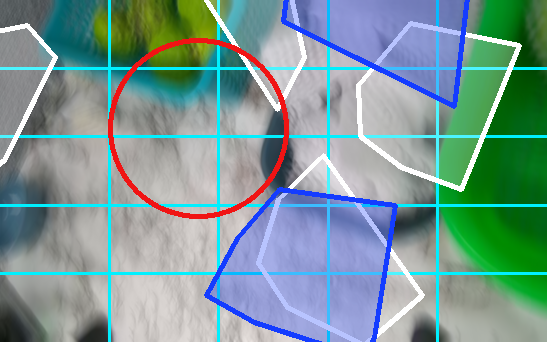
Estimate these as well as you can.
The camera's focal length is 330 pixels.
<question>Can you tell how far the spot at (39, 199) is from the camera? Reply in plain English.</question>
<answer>Approximately 54.0 centimeters.</answer>
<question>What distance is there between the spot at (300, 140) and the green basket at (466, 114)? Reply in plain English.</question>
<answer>It's about 14.0 centimeters.</answer>
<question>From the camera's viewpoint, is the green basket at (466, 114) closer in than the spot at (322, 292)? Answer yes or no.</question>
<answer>yes</answer>
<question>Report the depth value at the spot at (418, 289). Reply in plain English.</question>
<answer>29.7 centimeters or so.</answer>
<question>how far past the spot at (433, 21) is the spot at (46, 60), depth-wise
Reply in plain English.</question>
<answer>41.6 centimeters farther.</answer>
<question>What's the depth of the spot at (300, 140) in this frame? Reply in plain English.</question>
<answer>Estimated at 31.5 centimeters.</answer>
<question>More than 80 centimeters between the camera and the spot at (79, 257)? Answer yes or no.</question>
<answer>no</answer>
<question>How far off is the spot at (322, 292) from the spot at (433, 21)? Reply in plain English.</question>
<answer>Best guess: 24.4 centimeters.</answer>
